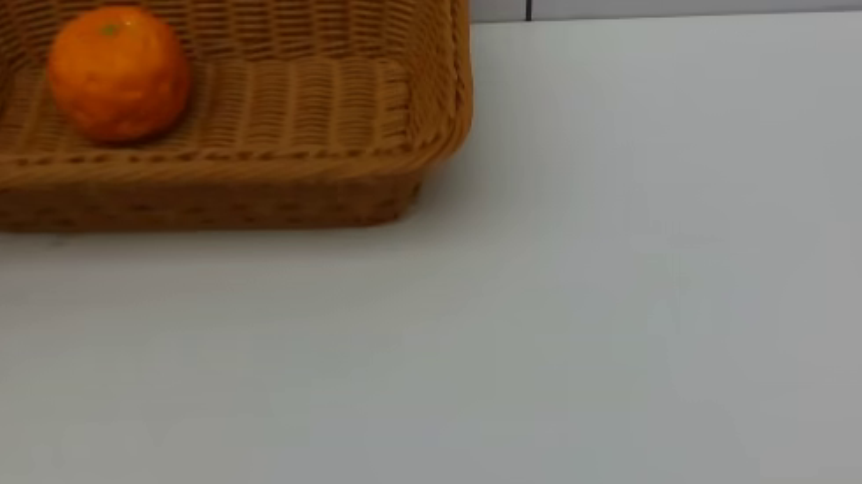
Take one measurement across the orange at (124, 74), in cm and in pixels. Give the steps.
Real span ≈ 7.3 cm
Opposite edges: (48, 74), (189, 74)
Apparent span = 189 - 48 = 141 px
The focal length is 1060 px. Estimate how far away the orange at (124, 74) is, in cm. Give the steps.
Distance from the camera = focal length * real span / apparent span = 1060 * 7.3 / 141 = 54.9 cm
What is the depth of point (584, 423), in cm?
46.4
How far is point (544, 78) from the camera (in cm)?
64.0
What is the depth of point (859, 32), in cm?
66.0
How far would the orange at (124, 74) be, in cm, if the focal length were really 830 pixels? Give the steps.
Distance from the camera = focal length * real span / apparent span = 830 * 7.3 / 141 = 43.0 cm
